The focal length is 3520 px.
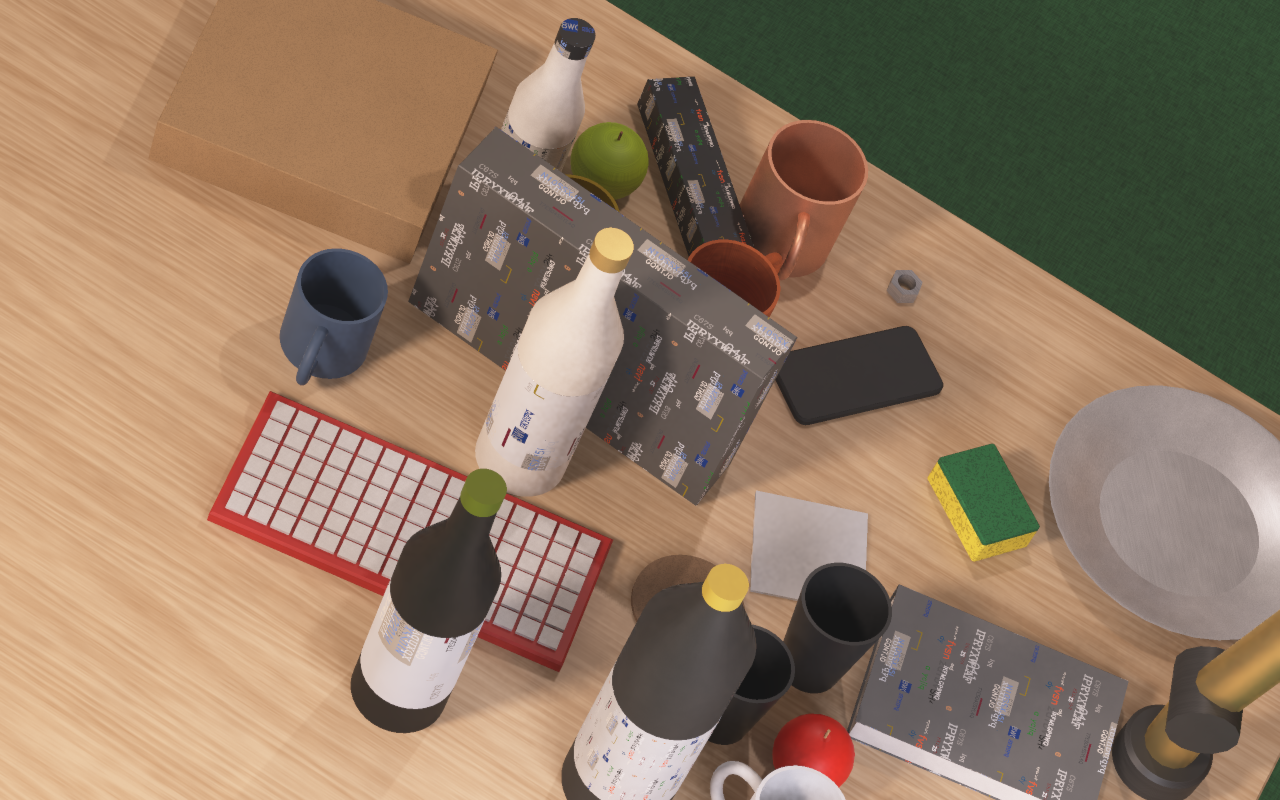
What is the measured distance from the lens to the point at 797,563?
2.88 metres

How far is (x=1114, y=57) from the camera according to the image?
4.16m

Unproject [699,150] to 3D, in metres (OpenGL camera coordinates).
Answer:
(0.052, 0.216, -3.054)

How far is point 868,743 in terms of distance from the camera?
9.217 ft

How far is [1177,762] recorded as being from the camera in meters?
2.82

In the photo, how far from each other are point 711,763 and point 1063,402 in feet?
1.68

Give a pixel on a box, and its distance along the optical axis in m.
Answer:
[691,163], 3.043 m

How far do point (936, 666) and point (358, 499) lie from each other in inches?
19.02

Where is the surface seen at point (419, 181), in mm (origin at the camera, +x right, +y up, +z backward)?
(-184, 182, -2935)

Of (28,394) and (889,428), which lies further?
(889,428)

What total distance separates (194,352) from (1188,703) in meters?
0.84

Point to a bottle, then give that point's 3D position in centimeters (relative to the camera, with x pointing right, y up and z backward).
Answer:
[557,374], at (-6.3, 2.0, -271.2)

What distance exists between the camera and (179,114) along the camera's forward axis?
9.538 ft

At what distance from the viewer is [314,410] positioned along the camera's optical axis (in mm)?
2830

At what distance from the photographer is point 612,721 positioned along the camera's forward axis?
8.541 ft

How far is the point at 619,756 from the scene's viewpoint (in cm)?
262.0

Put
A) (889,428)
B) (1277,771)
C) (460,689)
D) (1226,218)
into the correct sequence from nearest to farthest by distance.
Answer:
(460,689) → (889,428) → (1277,771) → (1226,218)

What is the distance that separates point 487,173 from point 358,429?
23.4cm

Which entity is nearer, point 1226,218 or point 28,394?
point 28,394
